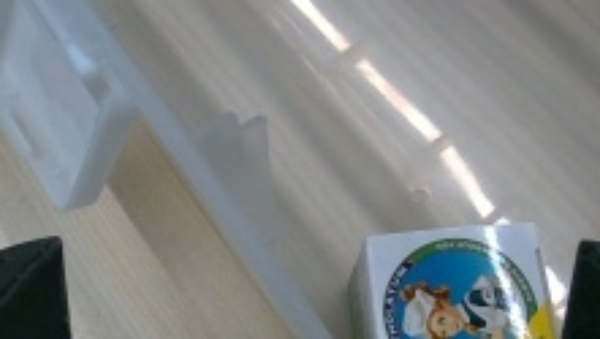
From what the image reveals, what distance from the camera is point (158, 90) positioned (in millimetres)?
250

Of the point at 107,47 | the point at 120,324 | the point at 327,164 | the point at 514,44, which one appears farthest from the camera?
the point at 514,44

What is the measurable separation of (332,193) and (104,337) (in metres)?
0.102

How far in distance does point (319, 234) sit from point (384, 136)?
0.160ft

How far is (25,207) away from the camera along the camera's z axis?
0.752 ft

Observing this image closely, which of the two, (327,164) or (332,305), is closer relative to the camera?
(332,305)

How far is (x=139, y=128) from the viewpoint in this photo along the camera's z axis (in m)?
0.243

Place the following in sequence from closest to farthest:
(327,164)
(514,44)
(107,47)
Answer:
1. (107,47)
2. (327,164)
3. (514,44)

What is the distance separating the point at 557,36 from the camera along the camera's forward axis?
0.854 feet

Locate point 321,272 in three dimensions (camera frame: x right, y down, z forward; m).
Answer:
(0.008, 0.039, 0.218)

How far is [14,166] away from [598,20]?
25.2 cm

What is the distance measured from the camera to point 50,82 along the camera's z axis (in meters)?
0.170

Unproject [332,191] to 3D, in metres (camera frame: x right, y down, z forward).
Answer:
(0.012, 0.009, 0.231)

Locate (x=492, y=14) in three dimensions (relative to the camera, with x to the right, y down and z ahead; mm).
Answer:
(81, -65, 265)

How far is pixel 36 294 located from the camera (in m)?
0.078

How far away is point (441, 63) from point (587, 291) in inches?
6.96

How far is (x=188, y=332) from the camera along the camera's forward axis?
0.210 meters

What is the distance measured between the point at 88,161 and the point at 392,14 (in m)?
0.160

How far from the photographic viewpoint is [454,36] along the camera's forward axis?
10.23 inches

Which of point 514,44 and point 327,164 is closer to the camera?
point 327,164

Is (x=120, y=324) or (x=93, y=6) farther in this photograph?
(x=93, y=6)

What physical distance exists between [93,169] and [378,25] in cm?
15.1

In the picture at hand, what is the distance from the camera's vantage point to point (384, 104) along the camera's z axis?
9.71 inches
